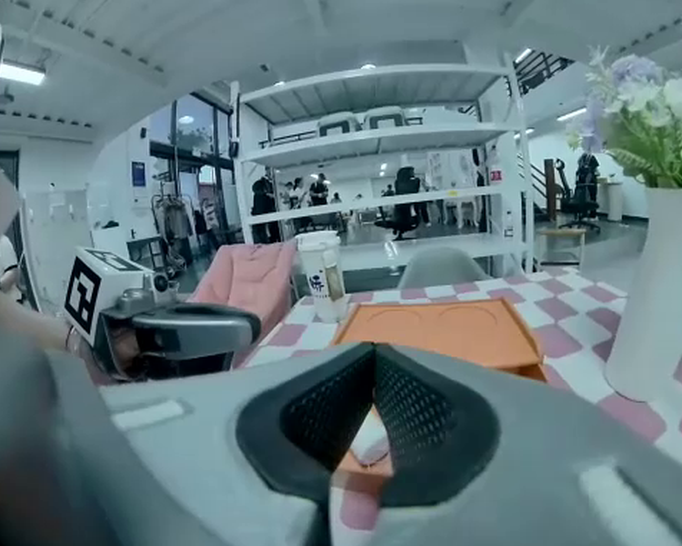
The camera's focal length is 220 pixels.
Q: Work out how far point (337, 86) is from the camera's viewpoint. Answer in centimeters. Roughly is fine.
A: 118 cm
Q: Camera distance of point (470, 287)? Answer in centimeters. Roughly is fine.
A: 50 cm
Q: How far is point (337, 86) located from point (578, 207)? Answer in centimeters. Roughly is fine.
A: 392 cm
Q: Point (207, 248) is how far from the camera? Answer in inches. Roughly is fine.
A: 206 in
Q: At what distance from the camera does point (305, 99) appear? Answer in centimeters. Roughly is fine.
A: 133 cm
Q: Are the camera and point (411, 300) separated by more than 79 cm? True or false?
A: false
